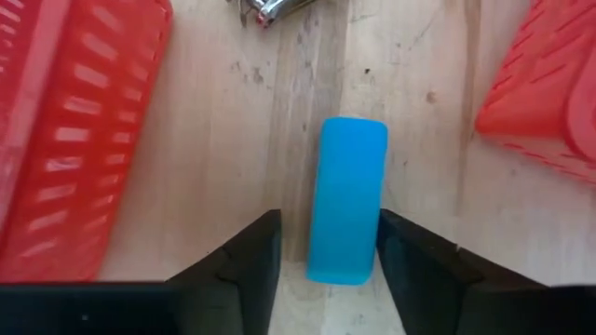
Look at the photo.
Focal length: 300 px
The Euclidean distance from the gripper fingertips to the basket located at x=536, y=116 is 6.7cm.
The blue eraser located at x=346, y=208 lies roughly 2.1cm from the fingertips.
